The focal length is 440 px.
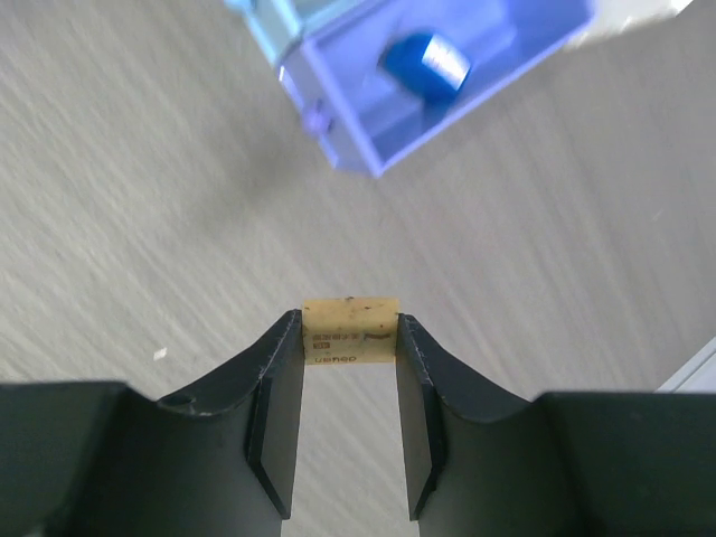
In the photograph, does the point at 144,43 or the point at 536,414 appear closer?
the point at 536,414

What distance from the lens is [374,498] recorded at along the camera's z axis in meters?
0.371

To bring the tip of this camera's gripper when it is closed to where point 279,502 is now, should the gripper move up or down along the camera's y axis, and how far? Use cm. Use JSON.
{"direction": "down", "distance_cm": 3.3}

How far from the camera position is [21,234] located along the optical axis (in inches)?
9.87

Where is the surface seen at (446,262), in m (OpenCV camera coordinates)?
(0.069, -0.004, 0.345)

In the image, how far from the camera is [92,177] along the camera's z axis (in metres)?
0.256

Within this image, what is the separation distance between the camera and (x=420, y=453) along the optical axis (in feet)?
0.297

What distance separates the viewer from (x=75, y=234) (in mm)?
259

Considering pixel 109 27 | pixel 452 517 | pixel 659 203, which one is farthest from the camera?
pixel 659 203

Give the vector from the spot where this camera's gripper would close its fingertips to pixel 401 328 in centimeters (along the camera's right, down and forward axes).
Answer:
(1.5, 0.0, -1.8)

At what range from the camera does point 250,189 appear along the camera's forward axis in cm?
28.6

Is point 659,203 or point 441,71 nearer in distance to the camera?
point 441,71

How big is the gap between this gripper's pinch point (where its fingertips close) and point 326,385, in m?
0.199

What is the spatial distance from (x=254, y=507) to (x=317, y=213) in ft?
0.788

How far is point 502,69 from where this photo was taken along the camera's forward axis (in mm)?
263

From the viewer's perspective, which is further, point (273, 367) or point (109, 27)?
point (109, 27)

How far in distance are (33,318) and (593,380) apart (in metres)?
0.464

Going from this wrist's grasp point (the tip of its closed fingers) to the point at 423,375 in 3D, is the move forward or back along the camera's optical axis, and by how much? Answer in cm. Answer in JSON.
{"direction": "back", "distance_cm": 6.0}

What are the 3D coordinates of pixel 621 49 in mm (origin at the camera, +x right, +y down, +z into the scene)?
(214, -179, 355)

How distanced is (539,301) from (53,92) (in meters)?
0.380

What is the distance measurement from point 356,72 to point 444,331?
20.7 centimetres

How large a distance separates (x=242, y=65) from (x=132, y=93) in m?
0.066

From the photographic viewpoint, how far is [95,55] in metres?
0.244

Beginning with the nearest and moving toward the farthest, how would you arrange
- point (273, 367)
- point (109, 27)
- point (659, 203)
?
point (273, 367) < point (109, 27) < point (659, 203)

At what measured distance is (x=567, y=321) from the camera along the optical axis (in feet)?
1.308

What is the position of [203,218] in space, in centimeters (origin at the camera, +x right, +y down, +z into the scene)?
(-10.0, -3.2, 28.0)

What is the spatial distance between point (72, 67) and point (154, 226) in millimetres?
97
